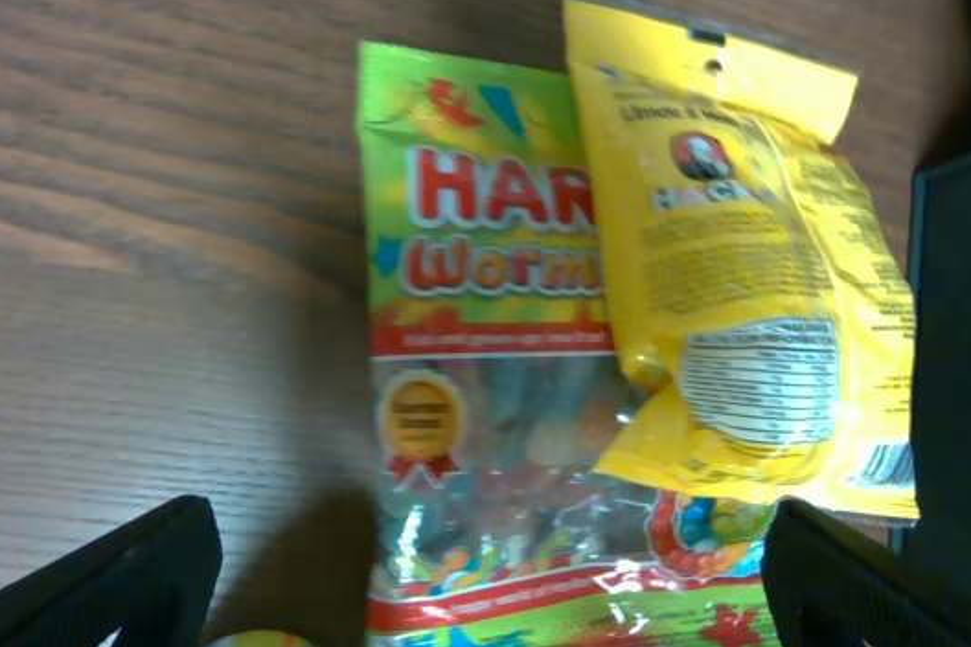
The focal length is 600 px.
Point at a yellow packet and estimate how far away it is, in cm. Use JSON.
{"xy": [758, 291], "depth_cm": 14.5}
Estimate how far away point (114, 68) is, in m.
0.176
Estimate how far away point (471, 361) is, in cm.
16.7
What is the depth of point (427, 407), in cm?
16.4
